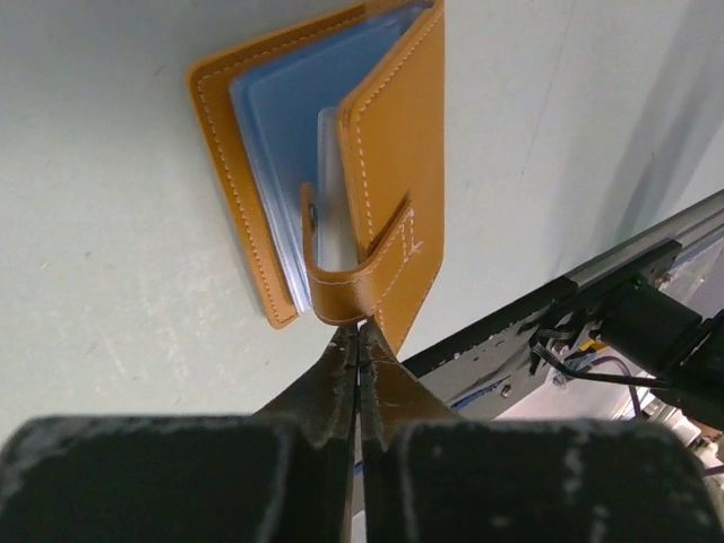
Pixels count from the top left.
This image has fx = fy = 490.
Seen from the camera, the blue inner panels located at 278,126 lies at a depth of 5.3 inches.
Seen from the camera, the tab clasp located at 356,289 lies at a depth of 5.0 inches.
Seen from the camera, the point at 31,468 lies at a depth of 1.3 inches.
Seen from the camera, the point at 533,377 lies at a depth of 16.2 inches.
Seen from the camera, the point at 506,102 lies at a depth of 8.1 inches.
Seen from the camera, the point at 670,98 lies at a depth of 11.8 inches.
